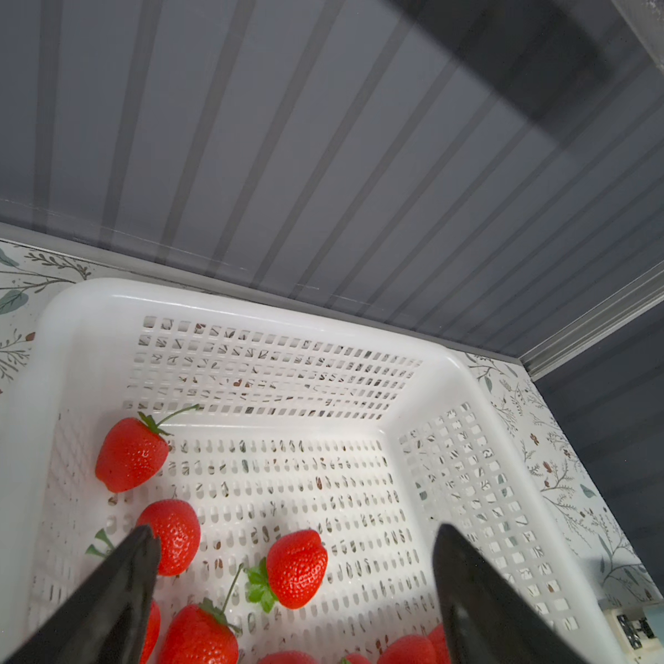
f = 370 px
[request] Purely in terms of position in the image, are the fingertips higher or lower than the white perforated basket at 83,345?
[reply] Lower
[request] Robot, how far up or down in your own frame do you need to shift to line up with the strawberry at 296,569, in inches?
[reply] 5.8 down
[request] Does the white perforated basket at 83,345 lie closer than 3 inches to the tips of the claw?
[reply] No
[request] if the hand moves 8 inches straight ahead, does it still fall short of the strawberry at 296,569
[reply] No
